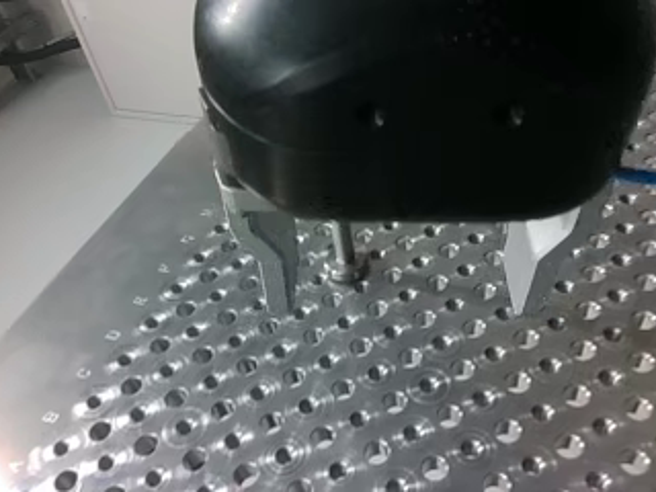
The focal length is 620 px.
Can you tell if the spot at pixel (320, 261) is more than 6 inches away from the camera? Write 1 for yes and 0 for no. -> 1
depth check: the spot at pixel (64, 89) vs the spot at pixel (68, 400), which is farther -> the spot at pixel (64, 89)
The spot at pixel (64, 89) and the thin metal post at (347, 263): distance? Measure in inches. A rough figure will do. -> 74 inches
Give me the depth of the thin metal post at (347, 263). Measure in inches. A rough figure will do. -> 11 inches
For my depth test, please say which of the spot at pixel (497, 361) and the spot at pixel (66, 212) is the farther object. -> the spot at pixel (66, 212)
